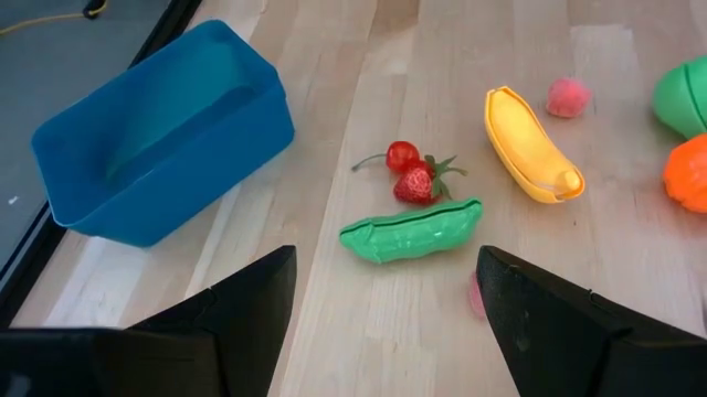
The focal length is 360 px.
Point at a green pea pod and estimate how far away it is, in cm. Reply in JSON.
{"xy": [403, 236], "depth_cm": 22.5}
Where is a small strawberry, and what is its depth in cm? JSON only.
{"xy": [418, 189], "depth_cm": 24.4}
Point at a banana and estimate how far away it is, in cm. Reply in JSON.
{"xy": [546, 174], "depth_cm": 21.8}
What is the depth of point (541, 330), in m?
0.075
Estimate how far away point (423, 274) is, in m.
0.235
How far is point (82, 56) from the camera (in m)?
2.030
